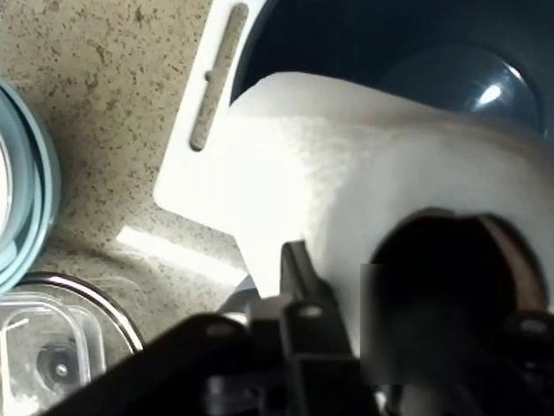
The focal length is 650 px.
Pixel 531,45 is at a depth of 0.492 metres.
The camera sees the white cutting board at pixel 216,93 at a depth of 0.562 metres.
The camera sees pixel 179,344 at a depth of 0.114 metres.
